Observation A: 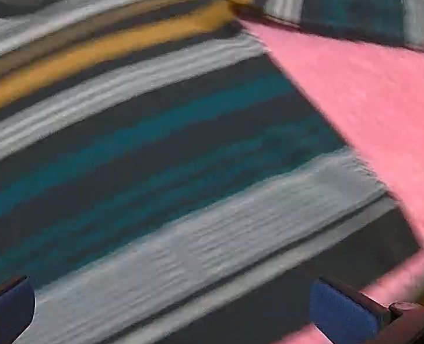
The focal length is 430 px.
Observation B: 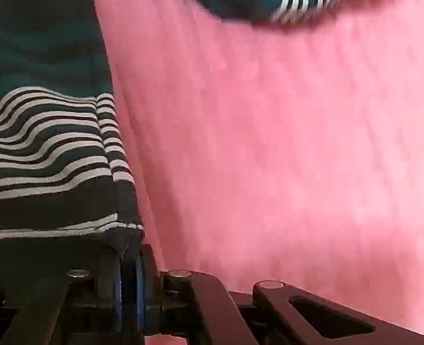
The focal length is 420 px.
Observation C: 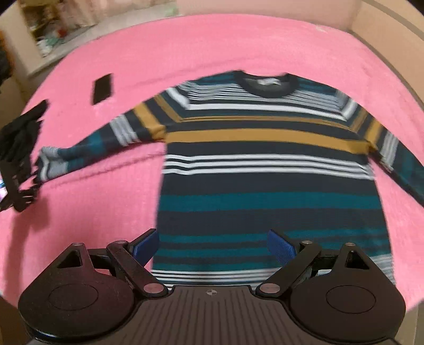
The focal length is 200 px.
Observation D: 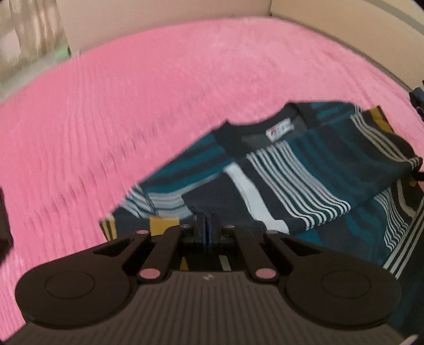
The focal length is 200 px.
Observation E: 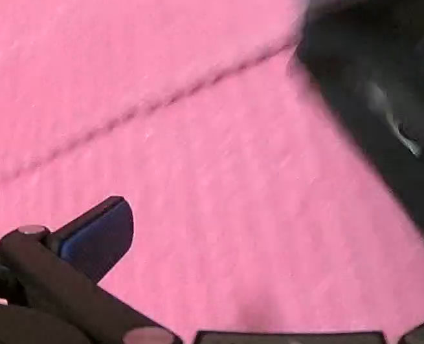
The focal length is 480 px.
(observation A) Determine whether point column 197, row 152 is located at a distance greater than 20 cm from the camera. yes
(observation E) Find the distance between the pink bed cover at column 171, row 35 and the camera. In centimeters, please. 40.2
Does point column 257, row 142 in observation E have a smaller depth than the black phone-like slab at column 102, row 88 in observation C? yes
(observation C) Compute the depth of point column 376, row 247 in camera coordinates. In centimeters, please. 25.9
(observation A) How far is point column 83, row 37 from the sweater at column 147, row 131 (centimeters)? 18.3
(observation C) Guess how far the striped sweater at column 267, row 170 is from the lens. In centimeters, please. 33.8
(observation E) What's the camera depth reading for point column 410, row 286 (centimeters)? 26.8
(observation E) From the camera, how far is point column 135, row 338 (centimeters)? 7.0
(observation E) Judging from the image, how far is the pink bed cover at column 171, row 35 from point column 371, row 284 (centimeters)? 25.8
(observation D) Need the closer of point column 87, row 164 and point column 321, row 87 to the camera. point column 87, row 164
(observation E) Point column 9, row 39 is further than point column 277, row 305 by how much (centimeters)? 18.1
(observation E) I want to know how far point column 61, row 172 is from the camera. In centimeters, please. 38.8
